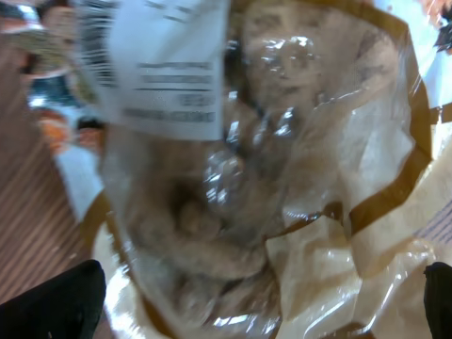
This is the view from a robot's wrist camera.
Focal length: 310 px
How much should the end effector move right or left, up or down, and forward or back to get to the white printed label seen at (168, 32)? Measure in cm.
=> Left: 2.1 centimeters / up: 7.0 centimeters / forward: 0.6 centimeters
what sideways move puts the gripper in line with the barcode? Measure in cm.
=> Left: 4.3 centimeters
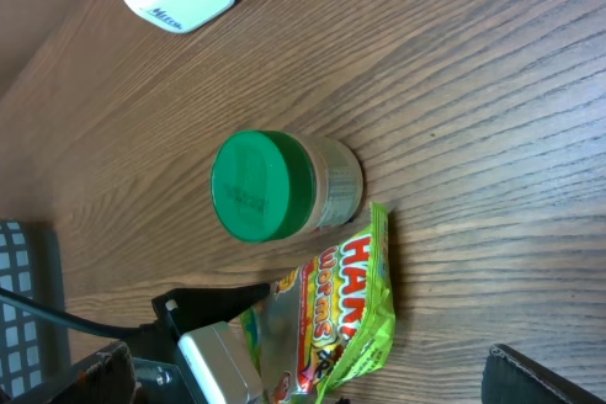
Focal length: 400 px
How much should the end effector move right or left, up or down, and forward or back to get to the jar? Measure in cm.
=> Left: 1.1 centimeters / up: 0.2 centimeters / forward: 13.3 centimeters
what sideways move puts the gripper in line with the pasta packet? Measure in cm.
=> Right: 0.7 centimeters
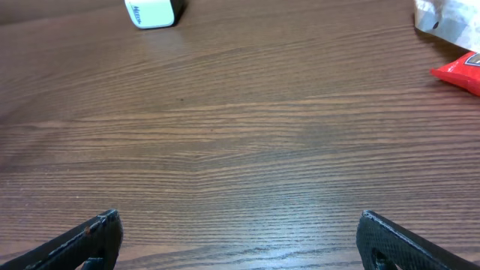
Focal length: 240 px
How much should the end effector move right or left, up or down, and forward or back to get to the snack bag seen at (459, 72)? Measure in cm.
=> Right: 21.2 centimeters / up: 2.9 centimeters / forward: 16.5 centimeters
